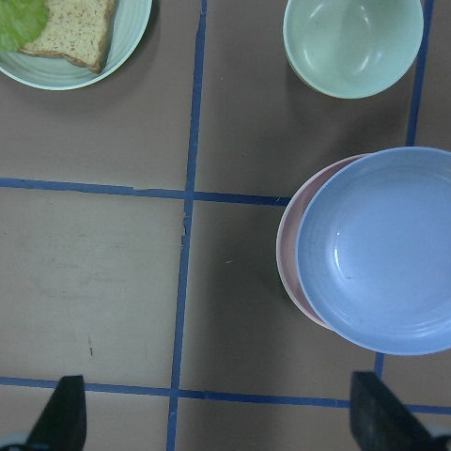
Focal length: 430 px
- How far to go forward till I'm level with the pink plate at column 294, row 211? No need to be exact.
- The pink plate at column 294, row 211: 12 in.
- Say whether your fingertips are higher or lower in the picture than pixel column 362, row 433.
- In the picture, the fingertips appear higher than pixel column 362, row 433.
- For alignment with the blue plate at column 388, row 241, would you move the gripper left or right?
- It's right for the blue plate at column 388, row 241.
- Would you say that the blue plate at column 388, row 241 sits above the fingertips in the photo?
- Yes.
